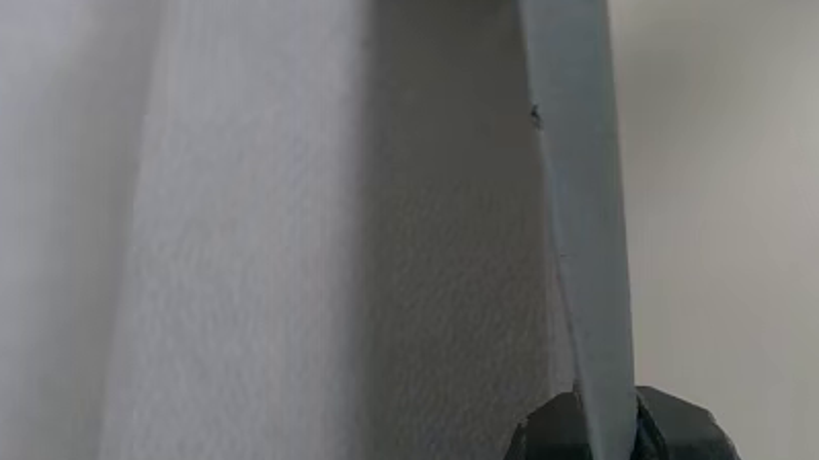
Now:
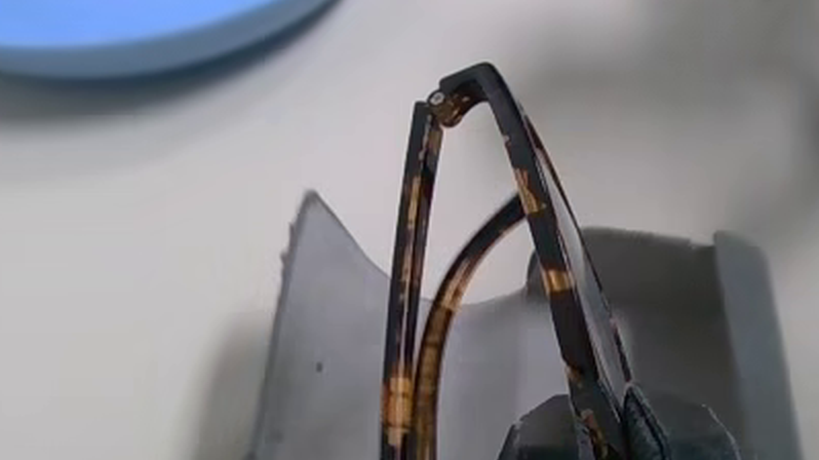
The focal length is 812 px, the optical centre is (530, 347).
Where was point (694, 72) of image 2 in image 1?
out of view
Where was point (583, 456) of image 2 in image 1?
on the gripper
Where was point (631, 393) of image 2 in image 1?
on the gripper
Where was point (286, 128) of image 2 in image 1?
out of view
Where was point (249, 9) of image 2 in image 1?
out of view
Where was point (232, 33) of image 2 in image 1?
out of view
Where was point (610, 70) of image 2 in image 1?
out of view
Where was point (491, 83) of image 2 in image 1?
out of view
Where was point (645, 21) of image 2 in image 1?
out of view
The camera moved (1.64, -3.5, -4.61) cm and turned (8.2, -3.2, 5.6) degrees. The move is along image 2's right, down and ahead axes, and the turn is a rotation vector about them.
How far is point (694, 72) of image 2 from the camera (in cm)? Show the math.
Same point in image 1: out of view, so can't triangulate
Depth ≈ 25.7 cm
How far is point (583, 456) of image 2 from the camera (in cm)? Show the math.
Same point in image 1: it moves with the camera, so can't triangulate
Depth ≈ 7.5 cm
